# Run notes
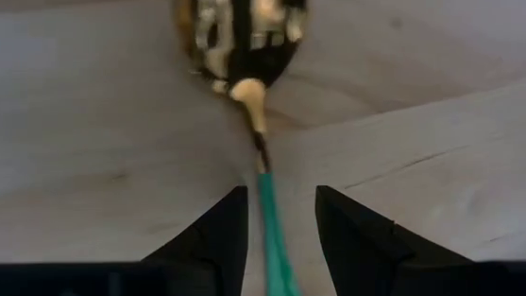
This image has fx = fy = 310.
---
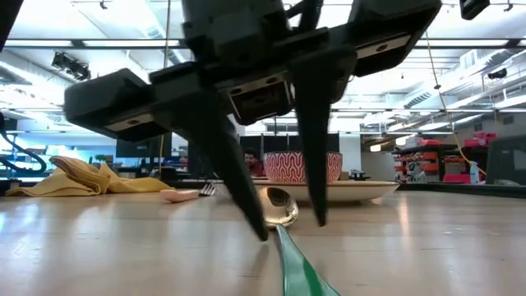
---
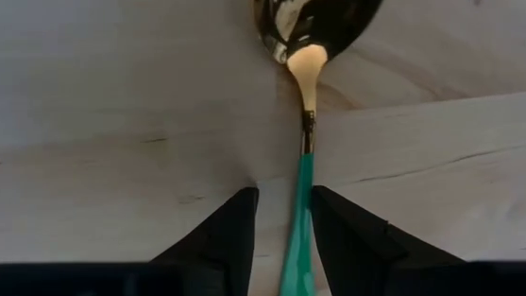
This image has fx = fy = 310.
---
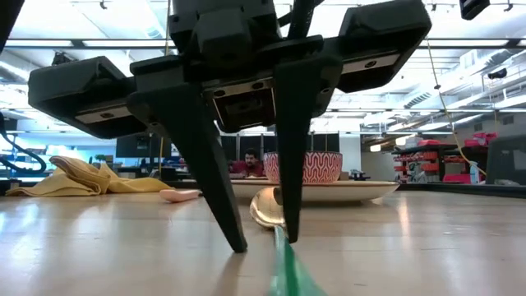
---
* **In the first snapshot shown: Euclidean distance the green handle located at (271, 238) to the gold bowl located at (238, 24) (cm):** 7.9
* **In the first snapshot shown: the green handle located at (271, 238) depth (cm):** 12.1
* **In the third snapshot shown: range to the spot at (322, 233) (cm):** 9.4
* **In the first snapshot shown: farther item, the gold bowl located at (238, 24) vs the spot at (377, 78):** spot at (377, 78)
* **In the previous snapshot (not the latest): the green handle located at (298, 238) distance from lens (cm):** 10.2
